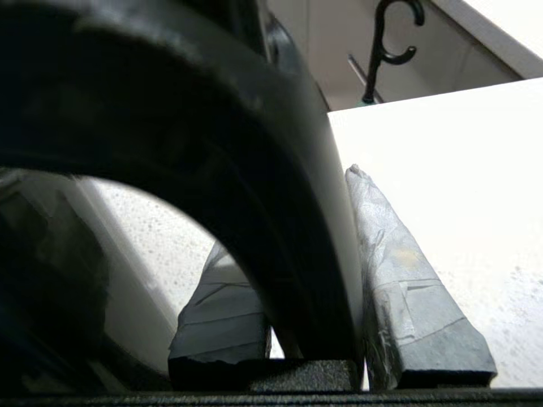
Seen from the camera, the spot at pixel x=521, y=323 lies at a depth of 0.262 meters.
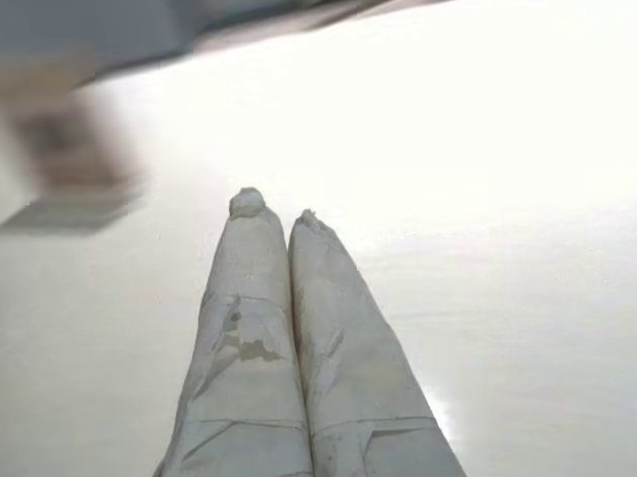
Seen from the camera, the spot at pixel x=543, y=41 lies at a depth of 0.640 meters.
